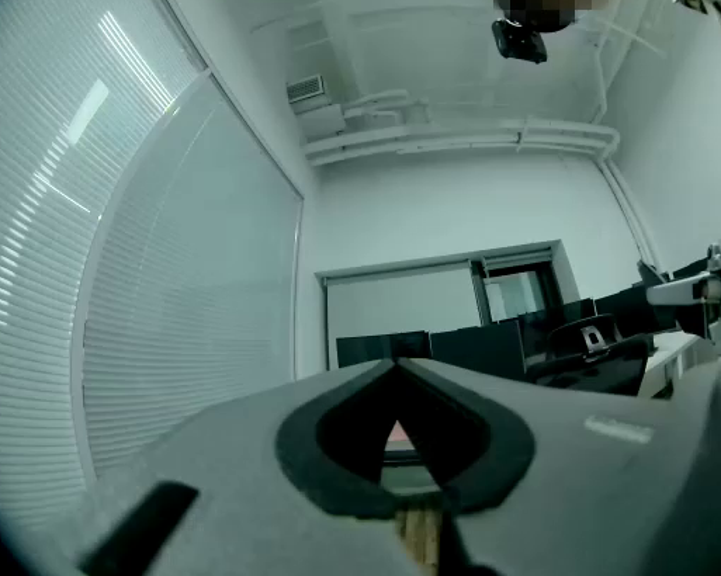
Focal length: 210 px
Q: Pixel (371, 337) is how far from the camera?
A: About 1.37 m.
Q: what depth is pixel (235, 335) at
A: About 0.97 m.
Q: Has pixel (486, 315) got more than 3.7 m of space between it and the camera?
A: Nope.
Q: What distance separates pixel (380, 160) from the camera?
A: About 1.91 m.
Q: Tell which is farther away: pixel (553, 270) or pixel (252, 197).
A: Pixel (553, 270).
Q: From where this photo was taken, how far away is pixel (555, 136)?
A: About 1.20 m.
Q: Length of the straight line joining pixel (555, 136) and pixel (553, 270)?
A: About 1.32 m.
